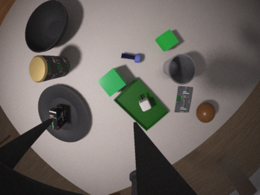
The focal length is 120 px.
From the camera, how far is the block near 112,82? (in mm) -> 297
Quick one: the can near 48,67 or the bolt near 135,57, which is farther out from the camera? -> bolt
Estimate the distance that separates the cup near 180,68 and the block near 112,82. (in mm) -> 191
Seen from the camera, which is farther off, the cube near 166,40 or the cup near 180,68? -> cup
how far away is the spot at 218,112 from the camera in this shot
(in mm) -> 370
